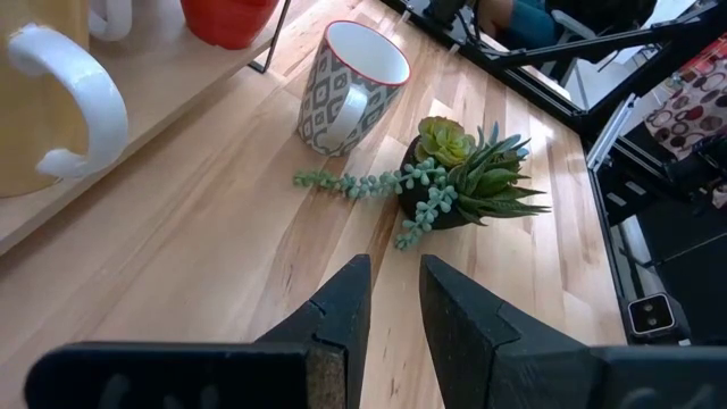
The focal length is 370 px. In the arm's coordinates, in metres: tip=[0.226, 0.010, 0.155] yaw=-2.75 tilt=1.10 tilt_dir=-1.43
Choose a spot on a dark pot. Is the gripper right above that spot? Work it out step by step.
Dark pot: at (448, 220)
Going straight down, the gripper lands at: (267, 396)
Offset right in the image ≈ 0.131 m
Offset up in the image ≈ 0.150 m
Image right, in the arm's axes = (cos(yaw), sin(yaw)) = (cos(-2.75), sin(-2.75)) = (-0.924, -0.382)
Image up, in the arm's axes = (-sin(yaw), cos(yaw)) = (0.382, -0.924)
Move = offset right × image right + offset up × image up = 0.131 × (-0.924, -0.382) + 0.150 × (0.382, -0.924) = (-0.064, -0.189) m
Target = tip + move = (0.226, 0.010) + (-0.064, -0.189) = (0.162, -0.179) m
Distance to move = √((-0.064)² + (-0.189)²) = 0.200 m
Lined up (within 0.02 m)? 0.200 ≥ 0.02, so no
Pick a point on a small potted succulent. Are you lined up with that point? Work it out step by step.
Small potted succulent: at (452, 182)
Going straight down, the gripper lands at: (267, 396)
Offset right in the image ≈ 0.118 m
Offset up in the image ≈ 0.167 m
Image right, in the arm's axes = (cos(yaw), sin(yaw)) = (cos(-2.75), sin(-2.75)) = (-0.924, -0.382)
Image up, in the arm's axes = (-sin(yaw), cos(yaw)) = (0.382, -0.924)
Move = offset right × image right + offset up × image up = 0.118 × (-0.924, -0.382) + 0.167 × (0.382, -0.924) = (-0.045, -0.199) m
Target = tip + move = (0.226, 0.010) + (-0.045, -0.199) = (0.181, -0.189) m
Distance to move = √((-0.045)² + (-0.199)²) = 0.204 m
Lined up (within 0.02 m)? 0.204 ≥ 0.02, so no
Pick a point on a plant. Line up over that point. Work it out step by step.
Plant: at (445, 143)
Going straight down, the gripper lands at: (267, 396)
Offset right in the image ≈ 0.114 m
Offset up in the image ≈ 0.210 m
Image right, in the arm's axes = (cos(yaw), sin(yaw)) = (cos(-2.75), sin(-2.75)) = (-0.924, -0.382)
Image up, in the arm's axes = (-sin(yaw), cos(yaw)) = (0.382, -0.924)
Move = offset right × image right + offset up × image up = 0.114 × (-0.924, -0.382) + 0.210 × (0.382, -0.924) = (-0.025, -0.238) m
Target = tip + move = (0.226, 0.010) + (-0.025, -0.238) = (0.201, -0.228) m
Distance to move = √((-0.025)² + (-0.238)²) = 0.239 m
Lined up already (within 0.02 m)? 0.239 ≥ 0.02, so no
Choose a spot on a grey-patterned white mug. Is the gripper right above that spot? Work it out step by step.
Grey-patterned white mug: at (336, 103)
Going straight down, the gripper lands at: (267, 396)
Offset right in the image ≈ 0.005 m
Offset up in the image ≈ 0.209 m
Image right, in the arm's axes = (cos(yaw), sin(yaw)) = (cos(-2.75), sin(-2.75)) = (-0.924, -0.382)
Image up, in the arm's axes = (-sin(yaw), cos(yaw)) = (0.382, -0.924)
Move = offset right × image right + offset up × image up = 0.005 × (-0.924, -0.382) + 0.209 × (0.382, -0.924) = (0.075, -0.195) m
Target = tip + move = (0.226, 0.010) + (0.075, -0.195) = (0.301, -0.185) m
Distance to move = √(0.075² + (-0.195)²) = 0.209 m
Lined up (within 0.02 m)? 0.209 ≥ 0.02, so no
